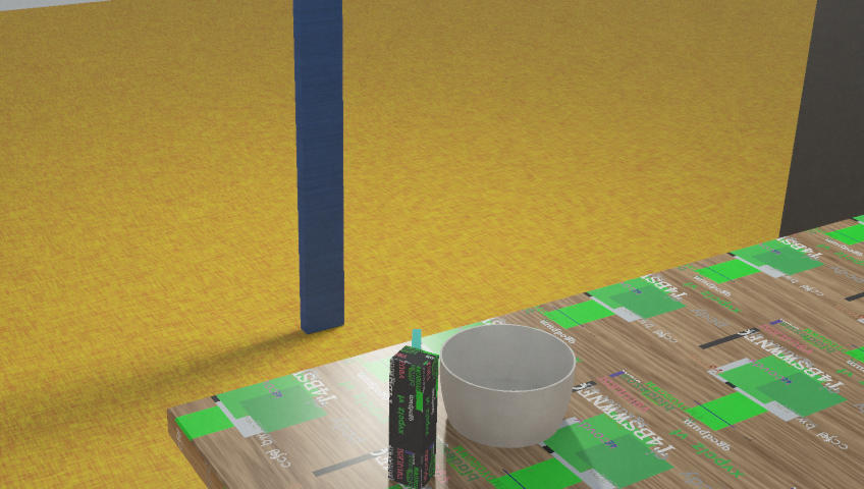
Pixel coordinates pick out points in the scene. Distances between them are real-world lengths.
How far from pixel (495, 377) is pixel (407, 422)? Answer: 184 mm
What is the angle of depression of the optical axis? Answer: 24°
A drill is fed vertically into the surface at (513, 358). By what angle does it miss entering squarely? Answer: 82°
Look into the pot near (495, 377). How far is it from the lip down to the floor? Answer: 52 mm
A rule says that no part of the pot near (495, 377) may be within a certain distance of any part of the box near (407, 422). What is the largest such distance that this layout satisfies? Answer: 51 mm
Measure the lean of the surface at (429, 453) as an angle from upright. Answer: 0°
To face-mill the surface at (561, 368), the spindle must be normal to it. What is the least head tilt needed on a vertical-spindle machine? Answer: 85°
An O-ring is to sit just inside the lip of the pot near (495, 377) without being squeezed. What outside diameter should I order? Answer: 114 mm
